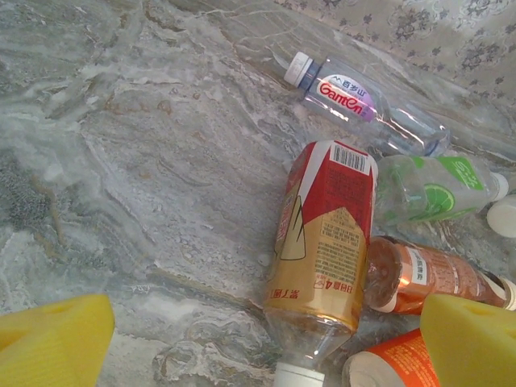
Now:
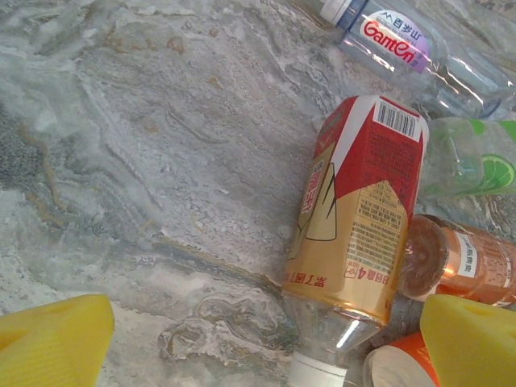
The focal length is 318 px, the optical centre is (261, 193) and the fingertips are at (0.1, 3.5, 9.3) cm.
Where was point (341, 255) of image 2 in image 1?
[310, 269]
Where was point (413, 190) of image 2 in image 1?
[368, 215]
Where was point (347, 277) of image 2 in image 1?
[317, 288]
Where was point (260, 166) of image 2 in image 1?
[240, 204]
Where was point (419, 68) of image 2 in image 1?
[368, 118]
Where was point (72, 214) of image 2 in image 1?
[75, 251]
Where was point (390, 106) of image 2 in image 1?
[343, 147]
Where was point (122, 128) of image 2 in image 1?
[119, 176]
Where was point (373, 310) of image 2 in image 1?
[341, 316]
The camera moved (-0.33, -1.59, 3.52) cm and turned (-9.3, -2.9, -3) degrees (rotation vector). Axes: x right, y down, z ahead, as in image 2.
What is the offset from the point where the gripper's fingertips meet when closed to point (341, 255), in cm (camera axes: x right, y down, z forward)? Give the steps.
Same point in image 1: (310, 269)
Lens distortion: small
Without the rotation = (310, 269) rotated by (9.3, 2.9, 3) degrees = (323, 219)
Shift in y = 219 − 255 = -36 px
Pixels from centre = 219 − 193 = 26 px
Depth = (focal length × move down − pixels from centre × move ahead) / shift = (318 × (-1.59) − 26 × 3.52) / (-36) = (-505.62 − 91.52) / (-36) = -597.14 / (-36) = 16.6 cm
Right of the camera = (x − centre x) × depth / focal length = (341 − 261) × 16.6 / 318 = 4.2 cm
Down from the camera = (y − centre y) × depth / focal length = (255 − 193) × 16.6 / 318 = 3.2 cm
From the fingertips = (right, down, depth) − fingertips = (4.2, 3.2, 16.6) − (0.1, 3.5, 9.3) = (4.1, -0.3, 7.3) cm
Would closing now pinch that exact spot? no
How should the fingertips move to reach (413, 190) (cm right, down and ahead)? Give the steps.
Same point in image 1: (368, 215)
Lens distortion: small
Without the rotation = (368, 215) rotated by (9.3, 2.9, 3) degrees = (386, 169)
Shift in x = 386 − 413 = -27 px
Pixels from centre = 386 − 261 = 125 px
Depth = (focal length × move right − pixels from centre × move ahead) / shift = (318 × (-0.33) − 125 × 3.52) / (-27) = (-104.94 − 440) / (-27) = -544.94 / (-27) = 20.2 cm
Right of the camera = (x − centre x) × depth / focal length = (413 − 261) × 20.2 / 318 = 9.7 cm
Down from the camera = (y − centre y) × depth / focal length = (190 − 193) × 20.2 / 318 = -0.2 cm
From the fingertips = (right, down, depth) − fingertips = (9.7, -0.2, 20.2) − (0.1, 3.5, 9.3) = (9.6, -3.7, 10.9) cm
Would closing now pinch that exact spot? no
